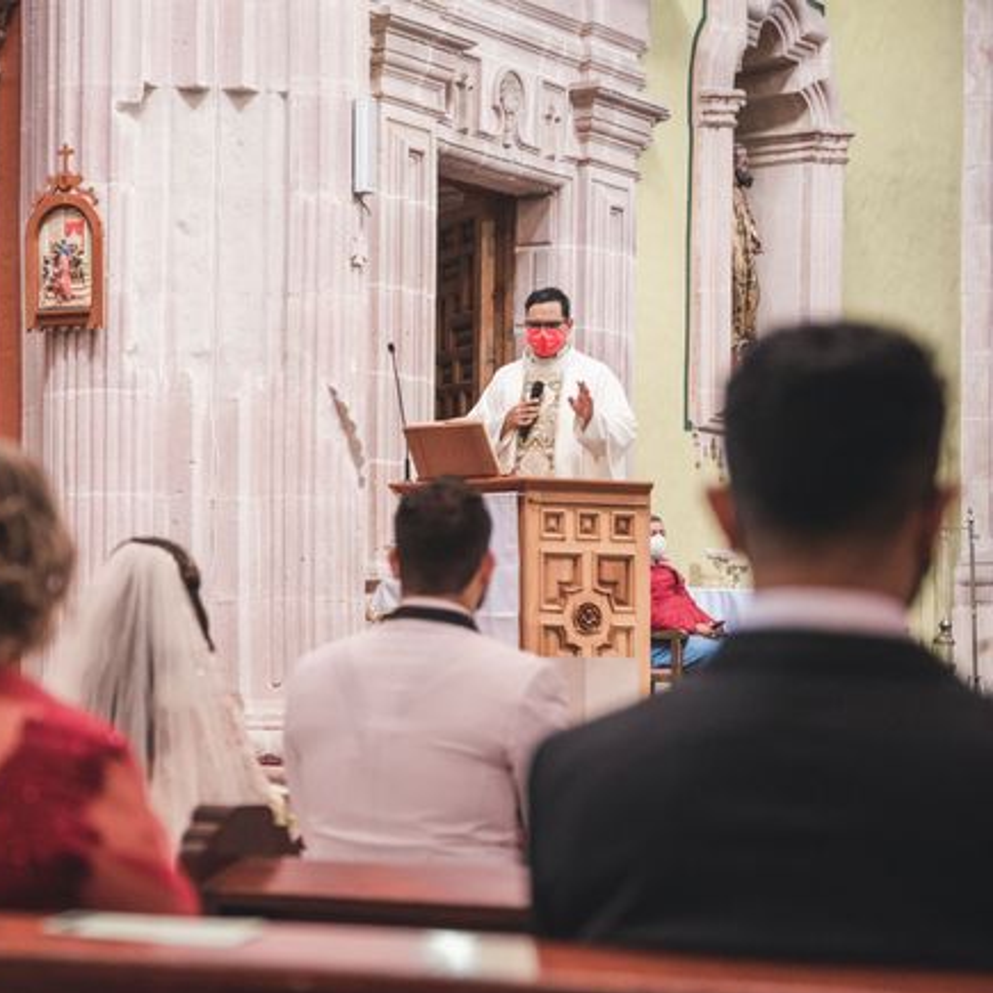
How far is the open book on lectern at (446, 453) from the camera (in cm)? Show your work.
Opposite edges: (407, 449), (493, 449)
Actual size ≈ 33.9 cm
Size in pixels = 493 - 407 = 86 px
Focal length ≈ 2480 px
Distance from the camera = focal length · actual size / size in pixels = 2480 · 33.9 / 86 = 977.6 cm
